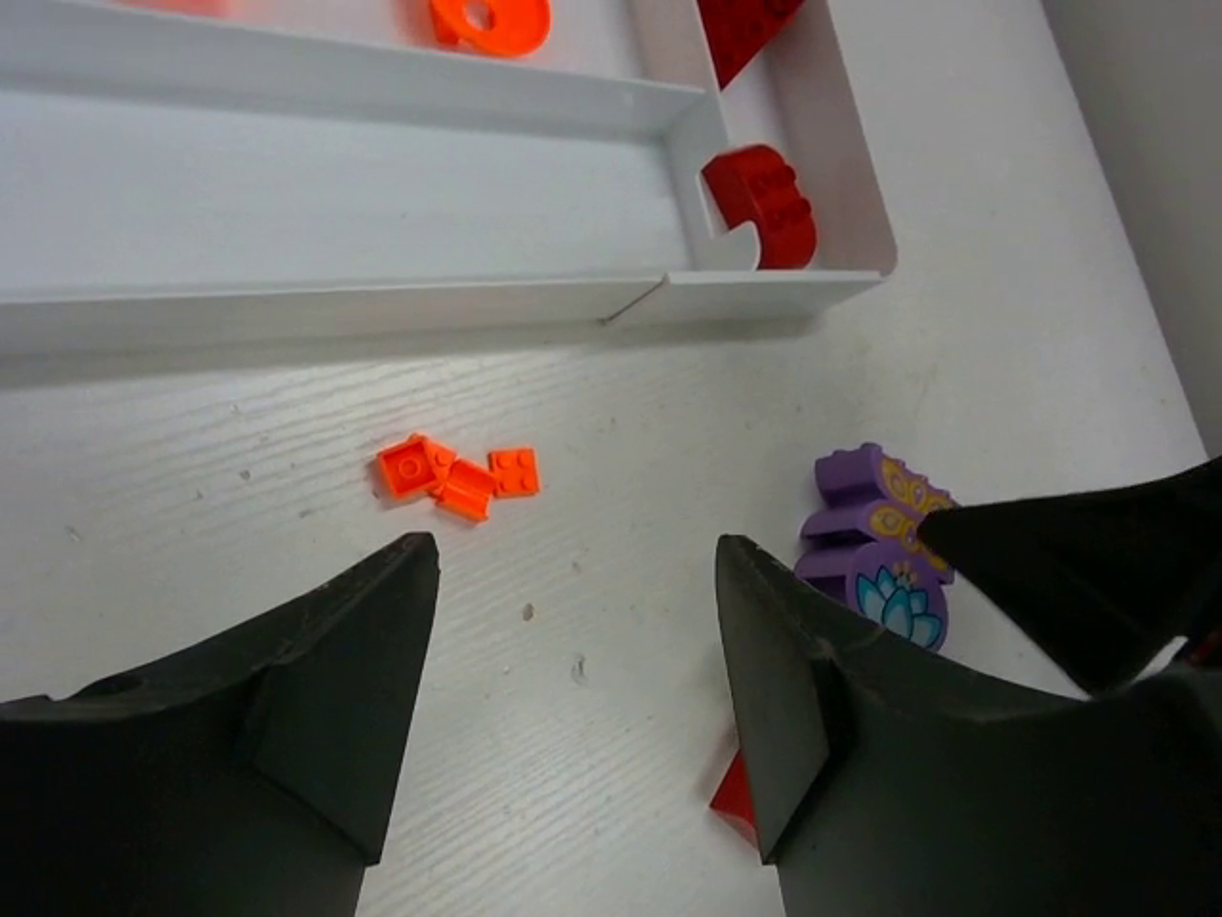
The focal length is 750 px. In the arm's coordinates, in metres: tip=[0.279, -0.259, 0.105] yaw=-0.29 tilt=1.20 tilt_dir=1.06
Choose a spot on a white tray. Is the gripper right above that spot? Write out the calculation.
White tray: at (214, 182)
Spot straight below the gripper: (433, 593)
Error right in the image ≈ -0.076 m
Error up in the image ≈ 0.118 m
Image right, in the arm's axes = (cos(yaw), sin(yaw)) = (cos(-0.29), sin(-0.29)) = (0.958, -0.286)
Image up, in the arm's axes = (-sin(yaw), cos(yaw)) = (0.286, 0.958)
Move = error right × image right + error up × image up = -0.076 × (0.958, -0.286) + 0.118 × (0.286, 0.958) = (-0.039, 0.135) m
Goal = tip + move = (0.279, -0.259) + (-0.039, 0.135) = (0.240, -0.124) m
Length of the move = √((-0.039)² + 0.135²) = 0.141 m
Lined up (within 0.02 m)? 0.141 ≥ 0.02, so no
